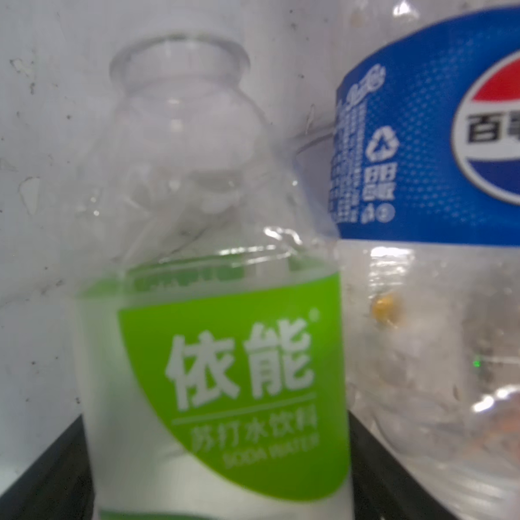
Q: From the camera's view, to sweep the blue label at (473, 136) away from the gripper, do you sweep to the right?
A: yes
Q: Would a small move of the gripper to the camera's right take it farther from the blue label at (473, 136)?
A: no
